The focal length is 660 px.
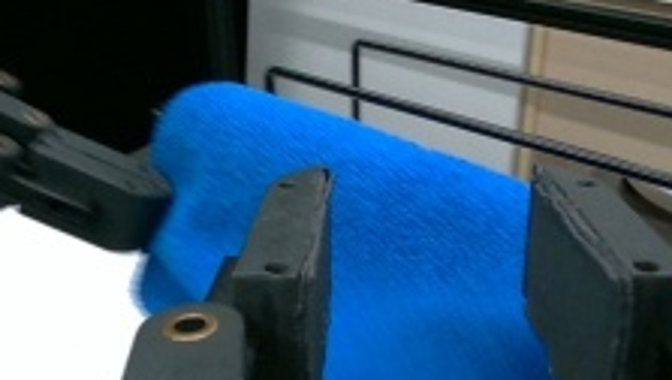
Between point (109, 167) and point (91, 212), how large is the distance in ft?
0.05

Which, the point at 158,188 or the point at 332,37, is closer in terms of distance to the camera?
the point at 158,188

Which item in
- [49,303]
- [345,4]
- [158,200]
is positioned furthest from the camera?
[345,4]

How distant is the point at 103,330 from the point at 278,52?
1.51 m

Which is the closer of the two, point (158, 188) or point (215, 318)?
point (215, 318)

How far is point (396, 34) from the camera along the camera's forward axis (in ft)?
5.34

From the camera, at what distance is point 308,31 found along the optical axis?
182.5cm

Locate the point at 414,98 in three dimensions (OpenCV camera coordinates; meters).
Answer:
(0.200, -0.234, 1.651)

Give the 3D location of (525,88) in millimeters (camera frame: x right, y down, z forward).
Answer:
(432, -230, 1459)

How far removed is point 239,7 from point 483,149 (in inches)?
27.91

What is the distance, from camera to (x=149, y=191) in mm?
196

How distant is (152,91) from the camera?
1752 mm

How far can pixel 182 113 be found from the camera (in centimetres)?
20.2

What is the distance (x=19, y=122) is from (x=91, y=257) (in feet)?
1.43

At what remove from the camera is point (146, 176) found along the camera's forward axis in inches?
8.03

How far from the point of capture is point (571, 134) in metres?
1.47

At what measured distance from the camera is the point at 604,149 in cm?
142.6

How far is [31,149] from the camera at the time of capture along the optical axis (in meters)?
0.19

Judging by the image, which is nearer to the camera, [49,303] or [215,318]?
[215,318]

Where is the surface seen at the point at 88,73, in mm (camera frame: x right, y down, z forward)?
(-594, -282, 1608)

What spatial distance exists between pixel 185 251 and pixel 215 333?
0.423 feet

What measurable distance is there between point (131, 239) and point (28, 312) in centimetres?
39.9

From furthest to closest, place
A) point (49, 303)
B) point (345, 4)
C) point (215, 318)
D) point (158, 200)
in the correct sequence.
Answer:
point (345, 4) > point (49, 303) > point (158, 200) > point (215, 318)
